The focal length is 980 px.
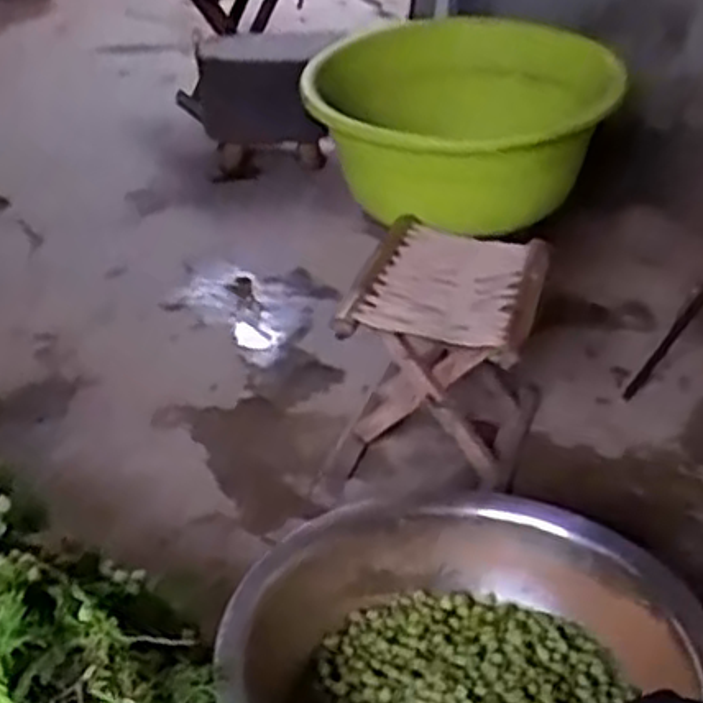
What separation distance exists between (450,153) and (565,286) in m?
0.505

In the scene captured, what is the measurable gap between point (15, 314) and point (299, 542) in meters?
0.851

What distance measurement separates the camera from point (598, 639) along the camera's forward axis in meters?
1.017

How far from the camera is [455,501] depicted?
1058 mm

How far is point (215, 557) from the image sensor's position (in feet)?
3.978

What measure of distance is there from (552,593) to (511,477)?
0.268 metres

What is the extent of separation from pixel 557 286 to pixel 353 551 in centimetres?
75.1

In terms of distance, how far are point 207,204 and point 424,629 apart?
4.093 feet

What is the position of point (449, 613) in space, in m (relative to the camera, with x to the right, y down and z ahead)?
(0.107, 0.285, 1.057)

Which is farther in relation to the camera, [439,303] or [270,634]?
[439,303]

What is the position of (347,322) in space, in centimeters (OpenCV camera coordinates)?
(-0.5, -3.3, 117.2)

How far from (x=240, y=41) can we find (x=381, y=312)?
1342 millimetres

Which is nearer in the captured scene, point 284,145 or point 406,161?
point 406,161

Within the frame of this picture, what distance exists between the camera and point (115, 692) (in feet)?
2.537

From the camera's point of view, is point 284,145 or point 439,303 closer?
point 439,303

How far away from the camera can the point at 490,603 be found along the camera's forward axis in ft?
3.521

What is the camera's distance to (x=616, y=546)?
3.296ft

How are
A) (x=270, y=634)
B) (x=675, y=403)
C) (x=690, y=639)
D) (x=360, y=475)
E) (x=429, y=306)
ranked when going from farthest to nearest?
(x=675, y=403) > (x=360, y=475) > (x=429, y=306) > (x=270, y=634) > (x=690, y=639)

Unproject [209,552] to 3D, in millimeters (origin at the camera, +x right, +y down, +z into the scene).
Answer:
(-179, 253, 1221)

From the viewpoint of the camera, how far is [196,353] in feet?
5.124

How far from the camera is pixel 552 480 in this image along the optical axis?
4.250 feet

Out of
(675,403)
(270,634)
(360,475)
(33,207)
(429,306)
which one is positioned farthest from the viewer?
(33,207)

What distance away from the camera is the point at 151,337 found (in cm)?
159.7
